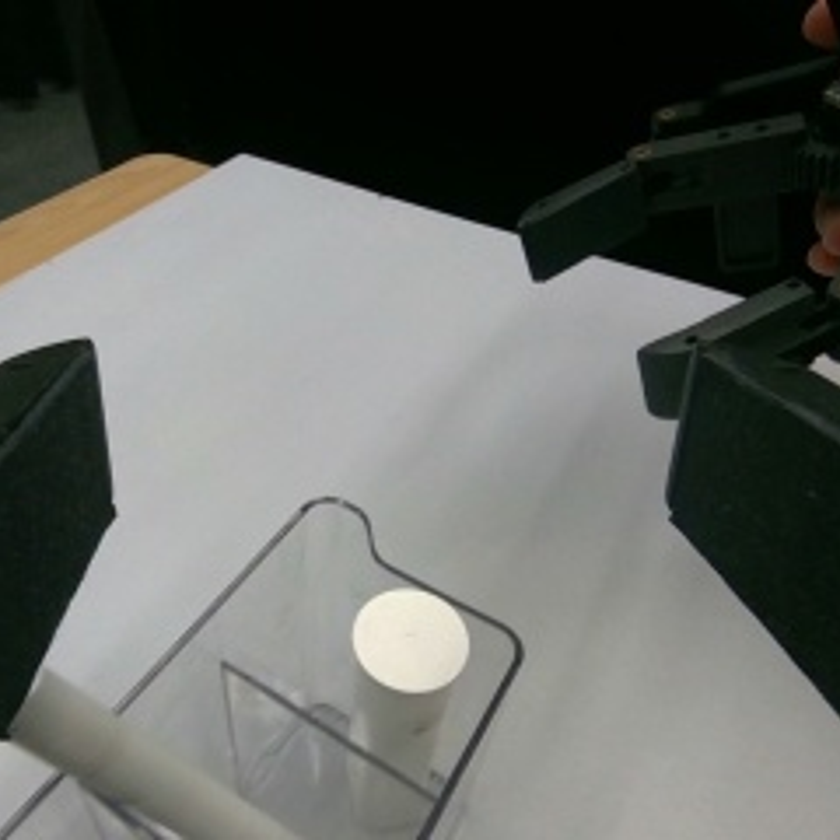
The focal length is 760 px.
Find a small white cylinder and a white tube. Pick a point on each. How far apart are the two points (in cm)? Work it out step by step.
Small white cylinder: pixel (411, 638), depth: about 17.8 cm
White tube: pixel (71, 729), depth: about 12.8 cm
Offset across the image: about 6.2 cm
Depth offset = 17.8 - 12.8 = 5.0 cm
Total distance = sqrt(offset across the image^2 + depth offset^2) = sqrt(6.2^2 + 5.0^2) = 8.0 cm
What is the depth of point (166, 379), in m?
0.39
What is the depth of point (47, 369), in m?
0.10
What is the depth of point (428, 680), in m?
0.17
